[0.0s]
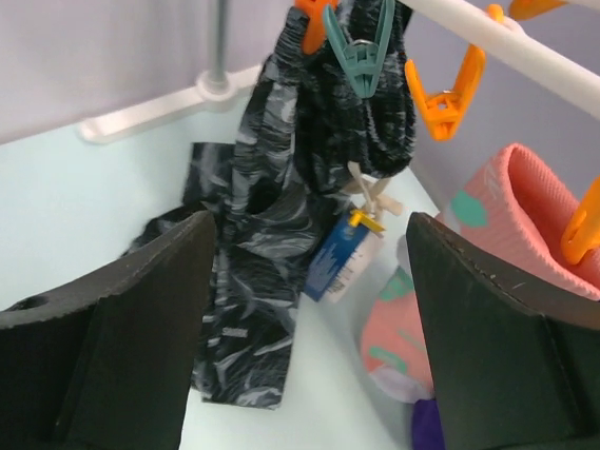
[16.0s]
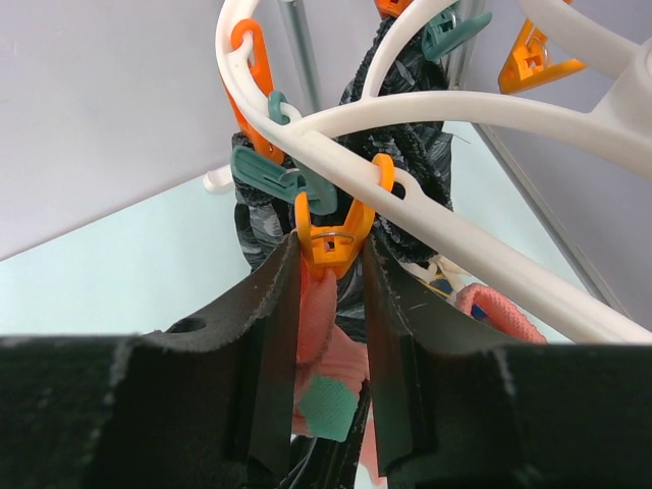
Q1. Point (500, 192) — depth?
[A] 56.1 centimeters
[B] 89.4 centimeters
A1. [A] 56.1 centimeters

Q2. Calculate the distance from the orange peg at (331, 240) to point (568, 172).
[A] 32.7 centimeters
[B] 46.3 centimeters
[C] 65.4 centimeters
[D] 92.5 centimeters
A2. [B] 46.3 centimeters

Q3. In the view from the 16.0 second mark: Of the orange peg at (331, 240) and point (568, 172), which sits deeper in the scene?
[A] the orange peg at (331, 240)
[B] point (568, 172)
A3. [B] point (568, 172)

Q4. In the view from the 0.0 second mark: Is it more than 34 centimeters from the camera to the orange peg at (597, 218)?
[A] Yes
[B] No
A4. [B] No

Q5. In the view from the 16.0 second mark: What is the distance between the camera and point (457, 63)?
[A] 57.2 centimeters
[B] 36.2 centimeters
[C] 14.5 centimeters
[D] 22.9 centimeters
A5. [A] 57.2 centimeters

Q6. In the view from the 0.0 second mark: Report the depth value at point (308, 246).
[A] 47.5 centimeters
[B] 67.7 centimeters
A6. [A] 47.5 centimeters

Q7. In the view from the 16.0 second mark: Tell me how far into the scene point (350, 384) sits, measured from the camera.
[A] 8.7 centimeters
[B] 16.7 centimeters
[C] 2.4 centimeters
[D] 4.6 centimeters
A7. [B] 16.7 centimeters

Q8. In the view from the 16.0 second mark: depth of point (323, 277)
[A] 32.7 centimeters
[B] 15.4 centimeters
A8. [B] 15.4 centimeters

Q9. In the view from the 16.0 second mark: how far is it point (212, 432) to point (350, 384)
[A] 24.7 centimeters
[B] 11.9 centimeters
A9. [B] 11.9 centimeters

